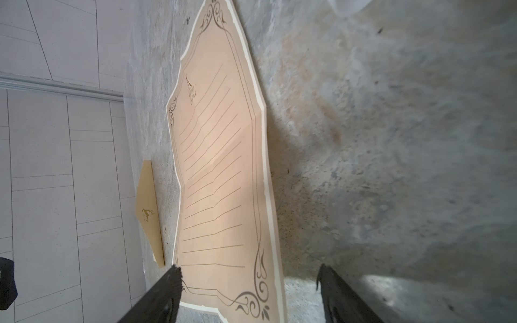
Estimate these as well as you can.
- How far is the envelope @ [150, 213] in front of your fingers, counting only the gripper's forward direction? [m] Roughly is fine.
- roughly 0.26 meters
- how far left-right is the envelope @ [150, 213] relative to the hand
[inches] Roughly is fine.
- left 8 inches
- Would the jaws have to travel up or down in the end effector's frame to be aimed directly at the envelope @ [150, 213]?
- down
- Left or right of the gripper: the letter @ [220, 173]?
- left
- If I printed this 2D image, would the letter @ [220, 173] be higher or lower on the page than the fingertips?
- higher
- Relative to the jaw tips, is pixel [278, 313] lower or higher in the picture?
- lower
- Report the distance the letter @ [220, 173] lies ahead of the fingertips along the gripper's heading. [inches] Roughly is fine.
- roughly 4 inches
